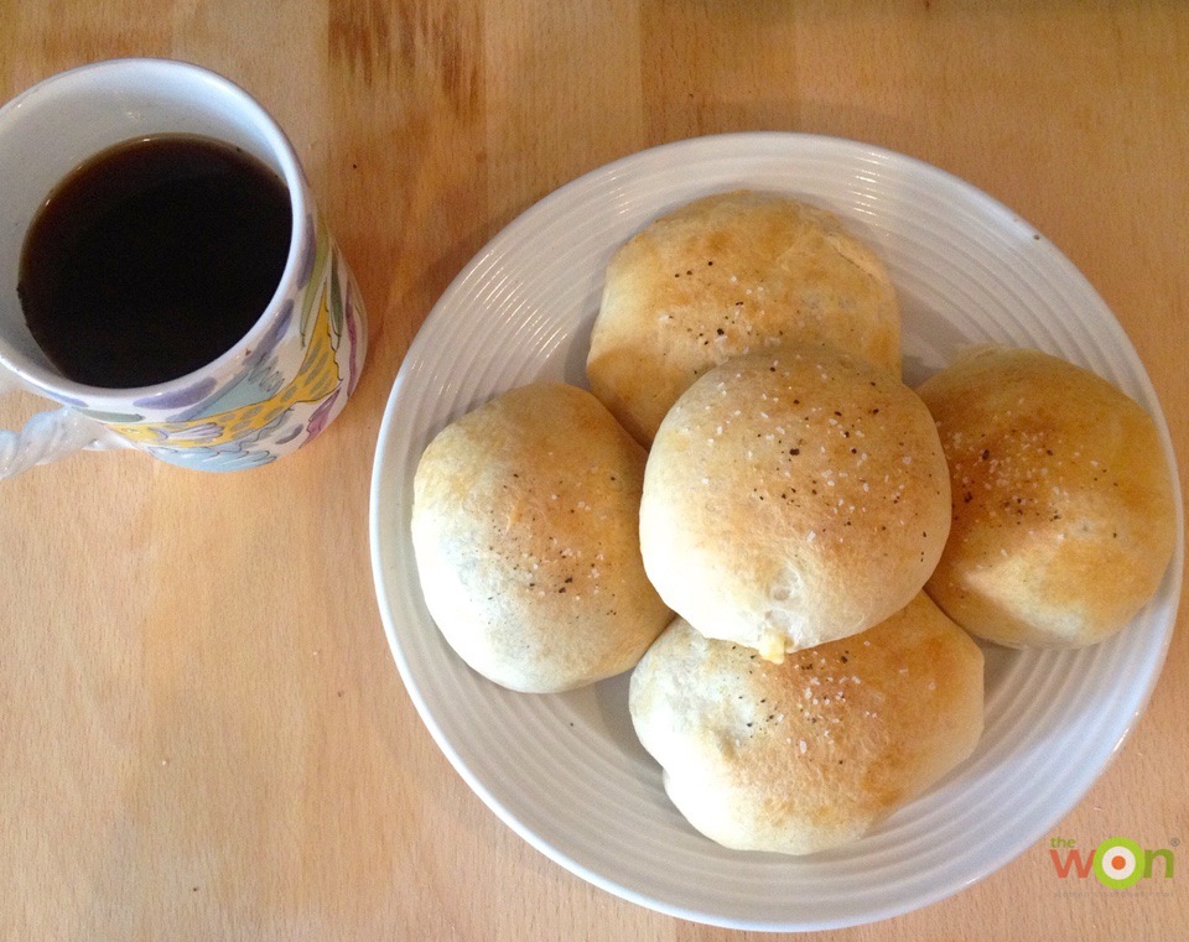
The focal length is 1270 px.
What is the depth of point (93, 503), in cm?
41.5
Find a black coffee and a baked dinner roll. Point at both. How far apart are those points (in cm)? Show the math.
Black coffee: at (154, 259), depth ≈ 35.4 cm
Baked dinner roll: at (808, 727), depth ≈ 34.2 cm
Difference in the image plane ≈ 22.1 cm
Depth difference = 35.4 - 34.2 = 1.2 cm
Total distance = sqrt(difference in the image plane^2 + depth difference^2) = sqrt(22.1^2 + 1.2^2) = 22.1 cm
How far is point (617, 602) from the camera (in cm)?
35.6
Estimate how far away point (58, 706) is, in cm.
40.3
